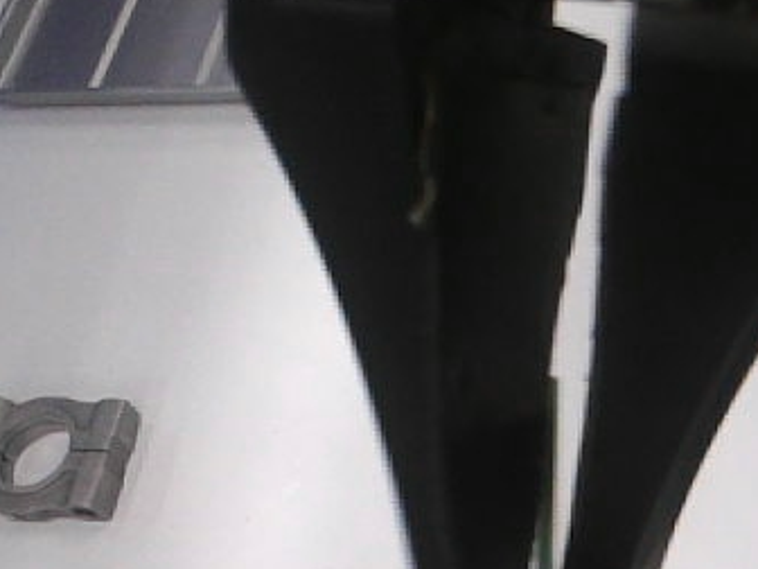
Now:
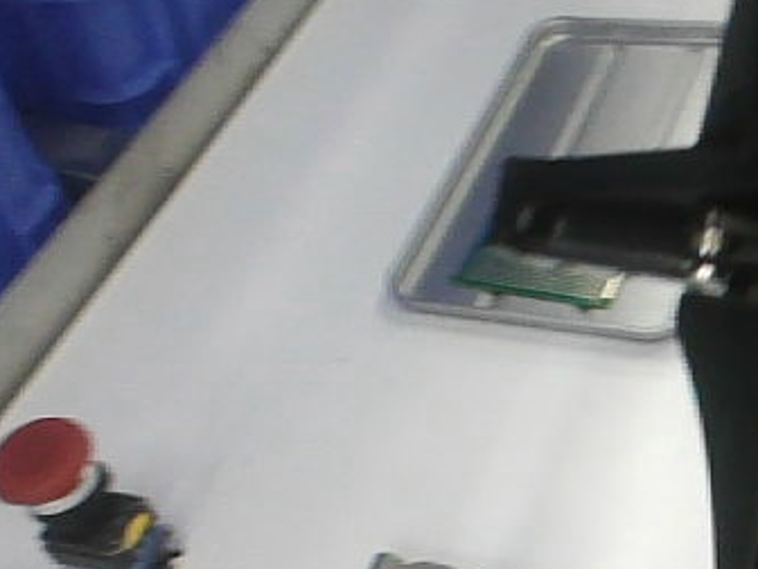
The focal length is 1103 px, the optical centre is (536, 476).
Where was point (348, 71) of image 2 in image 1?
out of view
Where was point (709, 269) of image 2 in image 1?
moved
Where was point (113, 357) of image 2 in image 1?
out of view
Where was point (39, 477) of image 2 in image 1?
out of view
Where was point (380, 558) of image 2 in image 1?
out of view
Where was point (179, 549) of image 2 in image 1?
out of view
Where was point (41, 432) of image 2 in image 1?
out of view
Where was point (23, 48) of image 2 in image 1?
out of view
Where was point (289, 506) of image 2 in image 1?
out of view
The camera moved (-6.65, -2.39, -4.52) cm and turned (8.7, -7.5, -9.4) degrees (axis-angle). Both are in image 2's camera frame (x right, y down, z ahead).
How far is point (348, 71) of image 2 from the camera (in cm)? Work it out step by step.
Same point in image 1: out of view, so can't triangulate
Estimated depth: about 66.2 cm
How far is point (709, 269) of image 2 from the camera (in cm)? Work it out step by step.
Same point in image 1: it moved, so can't triangulate
Estimated depth: about 17.8 cm
